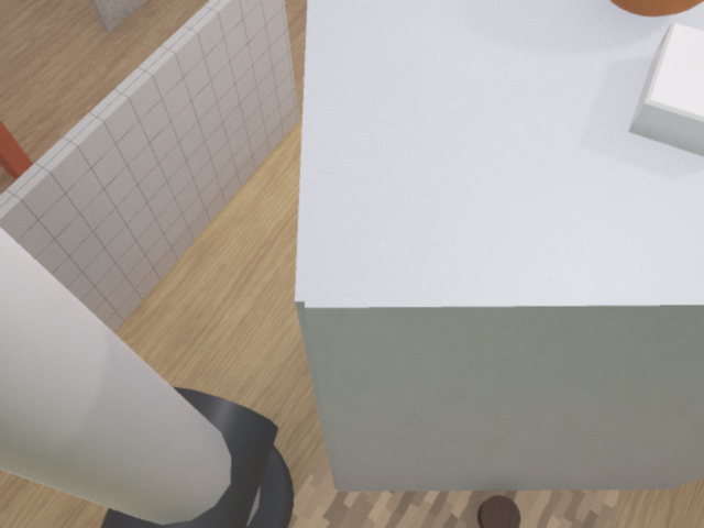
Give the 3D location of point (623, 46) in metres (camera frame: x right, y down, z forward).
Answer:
(0.120, -0.096, 0.276)

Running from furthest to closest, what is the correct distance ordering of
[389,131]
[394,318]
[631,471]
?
[631,471], [389,131], [394,318]

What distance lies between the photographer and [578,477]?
533mm

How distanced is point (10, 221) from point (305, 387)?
0.324 m

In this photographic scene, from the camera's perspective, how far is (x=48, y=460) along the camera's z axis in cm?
26.2

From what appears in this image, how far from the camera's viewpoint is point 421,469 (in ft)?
1.617

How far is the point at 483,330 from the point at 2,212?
0.506 meters

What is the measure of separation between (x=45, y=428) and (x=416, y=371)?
6.04 inches

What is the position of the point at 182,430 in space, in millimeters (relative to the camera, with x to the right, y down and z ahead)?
(-97, 95, 356)

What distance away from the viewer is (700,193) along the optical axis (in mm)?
239

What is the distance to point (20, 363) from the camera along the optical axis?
8.49 inches

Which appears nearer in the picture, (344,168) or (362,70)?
(344,168)

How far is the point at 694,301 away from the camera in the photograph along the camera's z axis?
0.712ft

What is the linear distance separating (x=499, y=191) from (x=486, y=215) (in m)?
0.012

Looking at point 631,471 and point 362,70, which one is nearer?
point 362,70

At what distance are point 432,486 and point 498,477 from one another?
69mm

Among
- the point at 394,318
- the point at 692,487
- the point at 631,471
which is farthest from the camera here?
the point at 692,487

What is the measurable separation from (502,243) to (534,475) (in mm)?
360

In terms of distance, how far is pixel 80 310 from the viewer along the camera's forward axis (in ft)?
0.851

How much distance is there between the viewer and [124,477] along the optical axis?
1.042 feet

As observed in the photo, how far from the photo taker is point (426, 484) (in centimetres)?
56.1

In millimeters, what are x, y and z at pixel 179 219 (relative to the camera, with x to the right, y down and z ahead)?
(-230, -60, 834)
